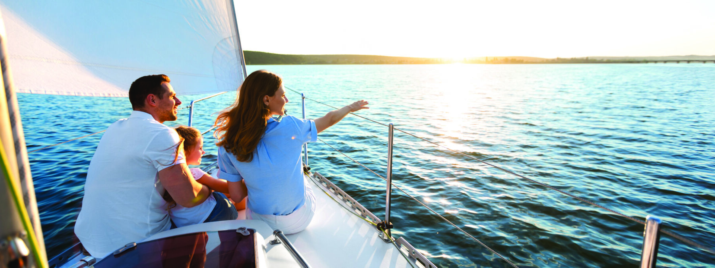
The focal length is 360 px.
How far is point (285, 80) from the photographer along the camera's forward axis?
121 ft

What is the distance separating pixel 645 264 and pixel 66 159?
7.27 m

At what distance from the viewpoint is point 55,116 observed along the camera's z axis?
9.52 m

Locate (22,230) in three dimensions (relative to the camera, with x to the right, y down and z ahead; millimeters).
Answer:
(-369, 107, 397)

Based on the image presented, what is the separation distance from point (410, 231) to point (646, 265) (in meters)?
2.96

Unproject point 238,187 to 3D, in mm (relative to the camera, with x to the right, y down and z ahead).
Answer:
(-640, 290, 1951)

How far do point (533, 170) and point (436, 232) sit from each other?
10.1 feet

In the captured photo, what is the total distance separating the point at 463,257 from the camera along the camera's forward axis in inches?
136

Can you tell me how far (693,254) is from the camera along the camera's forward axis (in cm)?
369

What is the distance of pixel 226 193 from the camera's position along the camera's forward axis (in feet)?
7.23

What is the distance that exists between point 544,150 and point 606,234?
3740 millimetres

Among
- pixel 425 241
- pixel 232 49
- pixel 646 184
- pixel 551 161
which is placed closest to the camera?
pixel 232 49

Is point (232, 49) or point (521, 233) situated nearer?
point (232, 49)

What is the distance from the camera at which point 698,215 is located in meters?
4.55

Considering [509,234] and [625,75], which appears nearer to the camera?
[509,234]

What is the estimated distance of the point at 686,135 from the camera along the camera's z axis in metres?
9.05

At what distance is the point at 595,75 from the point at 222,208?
58038 millimetres

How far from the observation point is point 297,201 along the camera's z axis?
1948 mm

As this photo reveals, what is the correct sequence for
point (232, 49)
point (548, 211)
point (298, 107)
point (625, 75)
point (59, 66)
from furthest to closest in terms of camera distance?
point (625, 75), point (298, 107), point (548, 211), point (232, 49), point (59, 66)

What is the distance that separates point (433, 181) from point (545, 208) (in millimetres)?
1534

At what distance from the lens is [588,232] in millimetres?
4039

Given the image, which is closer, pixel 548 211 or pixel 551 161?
pixel 548 211

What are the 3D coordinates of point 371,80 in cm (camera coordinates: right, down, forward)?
(145, -531, 3603)
